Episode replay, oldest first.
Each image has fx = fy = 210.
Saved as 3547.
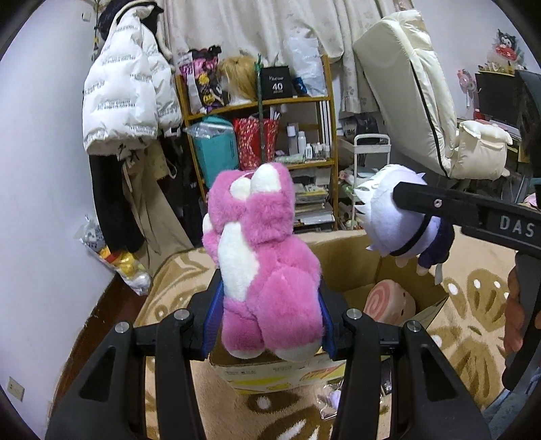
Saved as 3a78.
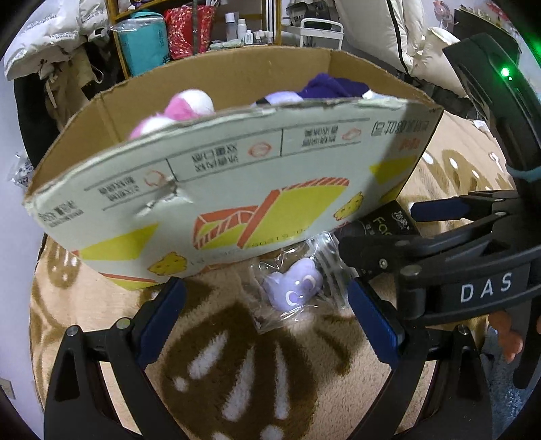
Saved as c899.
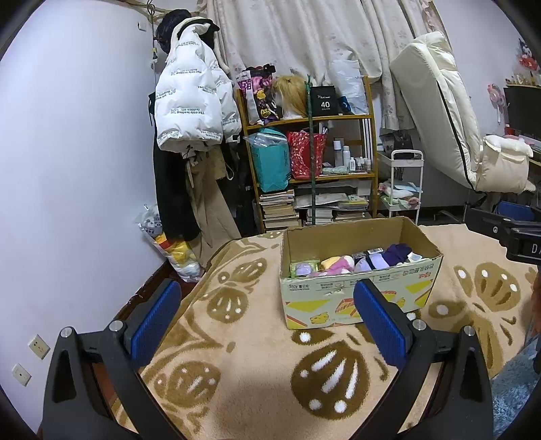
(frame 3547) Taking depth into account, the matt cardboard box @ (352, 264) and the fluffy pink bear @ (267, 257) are 23.6cm apart.
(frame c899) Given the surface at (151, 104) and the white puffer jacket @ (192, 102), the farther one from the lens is the surface at (151, 104).
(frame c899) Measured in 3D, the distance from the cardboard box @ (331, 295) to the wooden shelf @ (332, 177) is 91.0cm.
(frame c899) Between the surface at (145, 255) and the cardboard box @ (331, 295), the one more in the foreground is the cardboard box @ (331, 295).
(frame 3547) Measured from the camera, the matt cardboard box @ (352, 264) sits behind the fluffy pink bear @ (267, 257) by 19.5cm.
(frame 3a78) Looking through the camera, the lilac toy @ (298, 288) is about 13.1cm away.
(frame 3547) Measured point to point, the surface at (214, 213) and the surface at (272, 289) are 5.4cm apart.
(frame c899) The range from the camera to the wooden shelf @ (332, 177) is 106.0cm.
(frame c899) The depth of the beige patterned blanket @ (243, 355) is 27.3cm.
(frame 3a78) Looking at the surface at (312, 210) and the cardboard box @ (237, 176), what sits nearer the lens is the cardboard box @ (237, 176).
